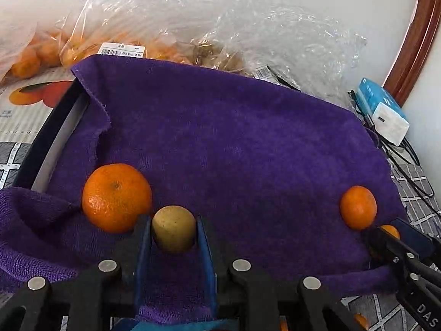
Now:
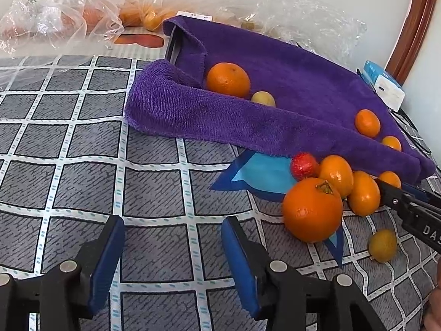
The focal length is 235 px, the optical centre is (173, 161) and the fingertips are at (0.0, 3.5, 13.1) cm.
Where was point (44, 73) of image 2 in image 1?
out of view
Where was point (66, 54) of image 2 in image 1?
out of view
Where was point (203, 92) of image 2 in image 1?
[38, 260]
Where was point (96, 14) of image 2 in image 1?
out of view
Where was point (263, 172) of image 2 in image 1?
out of view
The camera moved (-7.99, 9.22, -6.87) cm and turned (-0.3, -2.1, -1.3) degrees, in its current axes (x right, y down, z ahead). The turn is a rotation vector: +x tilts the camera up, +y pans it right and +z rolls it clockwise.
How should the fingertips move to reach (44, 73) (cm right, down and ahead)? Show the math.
Same point in image 1: out of view, so can't triangulate
Estimated depth ≈ 19.8 cm
Right of the camera ≈ -13.0 cm
Down from the camera ≈ -8.8 cm
From the fingertips = (right, down, depth) - fingertips = (-13.0, -8.8, 19.8) - (0.0, 3.5, 13.1) = (-13.0, -12.3, 6.7) cm
Is that point where the fingertips would close? no
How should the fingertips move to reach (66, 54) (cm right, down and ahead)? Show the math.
Same point in image 1: out of view, so can't triangulate
Estimated depth ≈ 21.8 cm
Right of the camera ≈ -11.7 cm
Down from the camera ≈ -11.7 cm
From the fingertips = (right, down, depth) - fingertips = (-11.7, -11.7, 21.8) - (0.0, 3.5, 13.1) = (-11.7, -15.2, 8.7) cm
Is that point where the fingertips would close? no
